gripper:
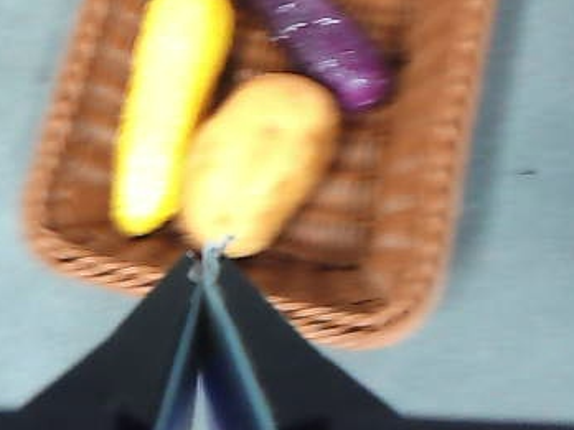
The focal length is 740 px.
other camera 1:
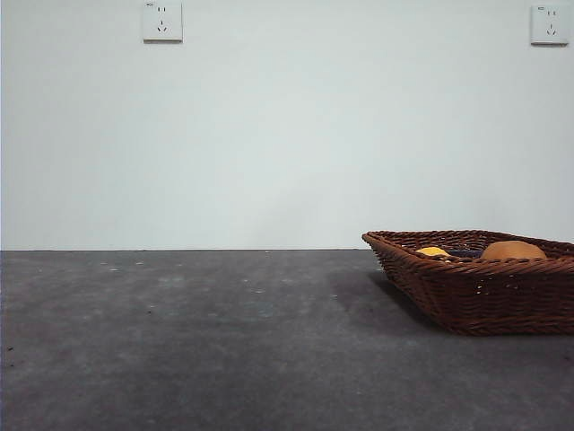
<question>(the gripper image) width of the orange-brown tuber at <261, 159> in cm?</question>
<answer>5.9 cm</answer>
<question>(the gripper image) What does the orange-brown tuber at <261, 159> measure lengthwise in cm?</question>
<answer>9.4 cm</answer>
